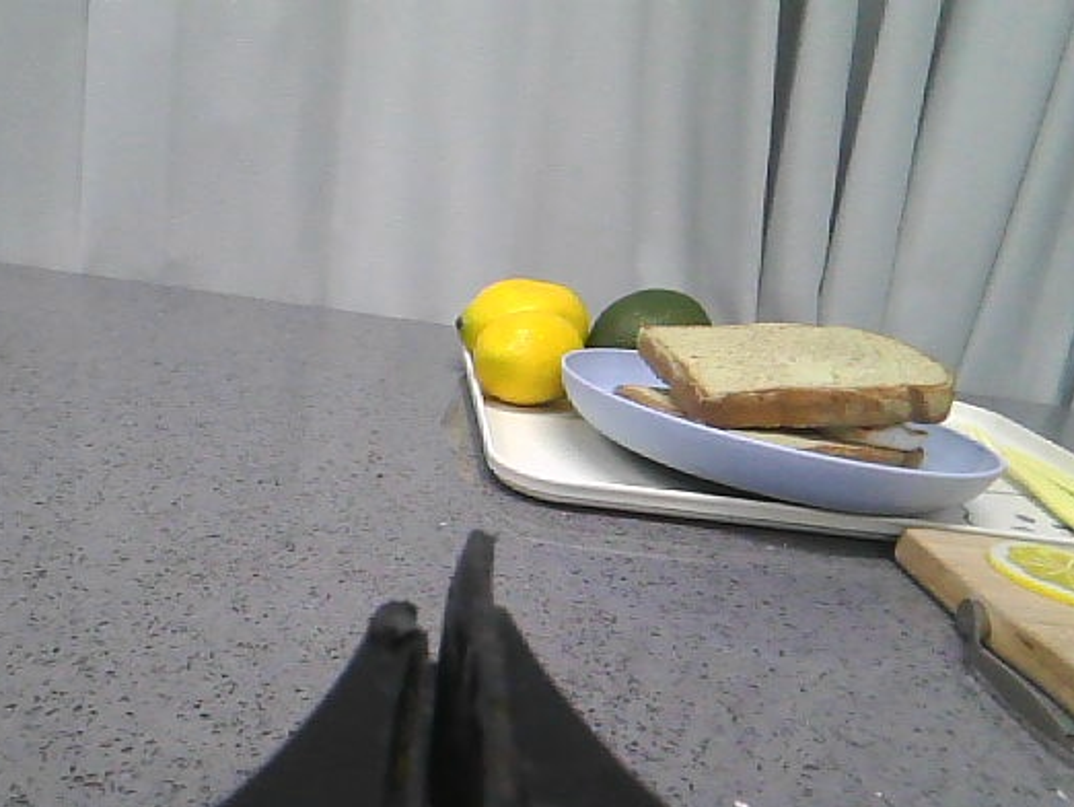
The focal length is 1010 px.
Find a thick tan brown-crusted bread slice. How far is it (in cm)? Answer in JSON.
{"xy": [772, 375], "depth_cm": 50.3}
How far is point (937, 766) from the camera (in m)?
0.303
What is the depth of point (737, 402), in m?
0.480
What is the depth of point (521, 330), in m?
0.577
